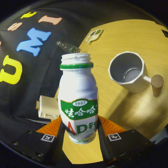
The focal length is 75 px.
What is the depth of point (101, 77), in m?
0.311
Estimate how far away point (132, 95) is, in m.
0.191
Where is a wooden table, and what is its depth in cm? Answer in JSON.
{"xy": [140, 112], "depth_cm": 15.1}
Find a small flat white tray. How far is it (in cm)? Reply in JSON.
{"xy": [94, 35], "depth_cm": 46.4}
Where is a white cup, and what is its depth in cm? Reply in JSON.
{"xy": [128, 71], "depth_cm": 18.5}
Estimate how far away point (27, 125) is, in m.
0.588
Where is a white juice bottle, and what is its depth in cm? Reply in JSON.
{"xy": [78, 98], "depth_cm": 8.0}
